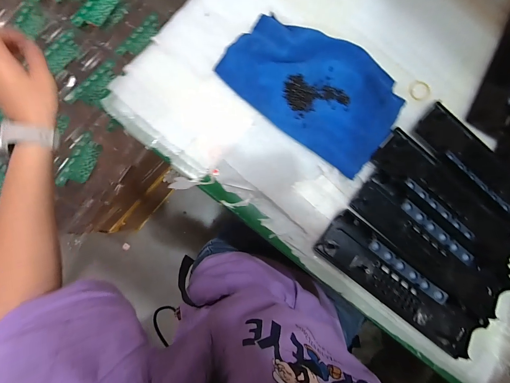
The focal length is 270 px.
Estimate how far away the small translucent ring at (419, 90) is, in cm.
39.9
